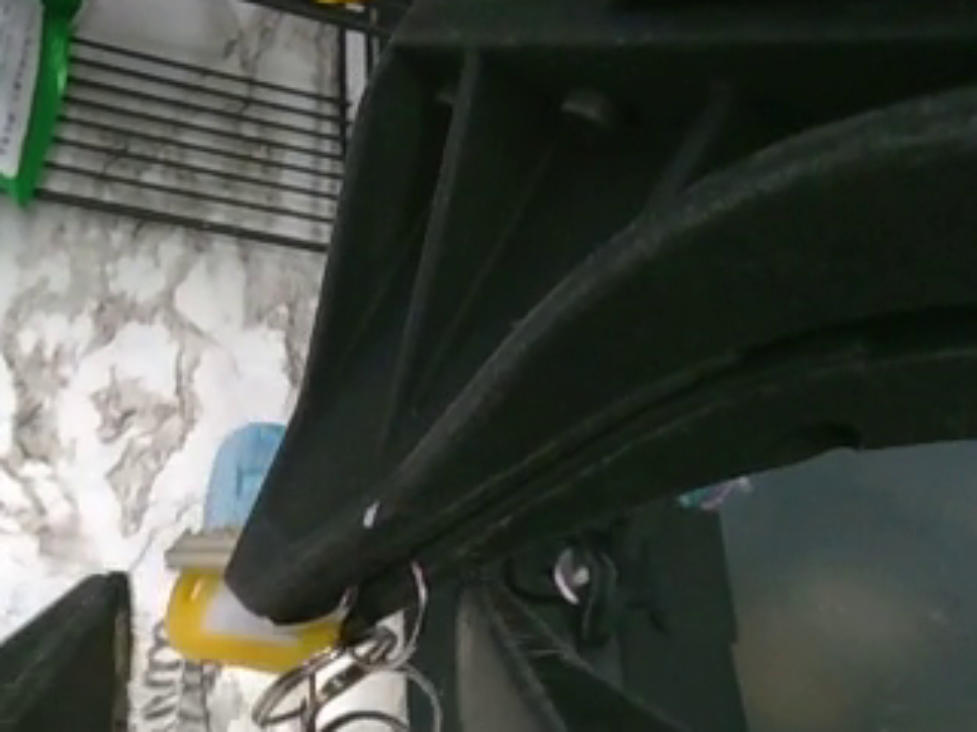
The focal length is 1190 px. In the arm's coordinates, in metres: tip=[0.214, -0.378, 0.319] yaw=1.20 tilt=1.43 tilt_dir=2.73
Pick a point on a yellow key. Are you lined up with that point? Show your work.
Yellow key: at (207, 624)
Spot straight below the gripper: (268, 638)
Gap right in the image ≈ -0.005 m
Gap up in the image ≈ 0.009 m
Image right, in the arm's axes = (cos(yaw), sin(yaw)) = (cos(1.20), sin(1.20)) = (0.362, 0.932)
Image up, in the arm's axes = (-sin(yaw), cos(yaw)) = (-0.932, 0.362)
Move = gap right · image right + gap up · image up = -0.005 · (0.362, 0.932) + 0.009 · (-0.932, 0.362) = (-0.010, -0.001) m
Target = tip + move = (0.214, -0.378) + (-0.010, -0.001) = (0.204, -0.379) m
Length of the move = √((-0.010)² + (-0.001)²) = 0.010 m
Lined up (within 0.02 m)? 0.010 < 0.02, so yes
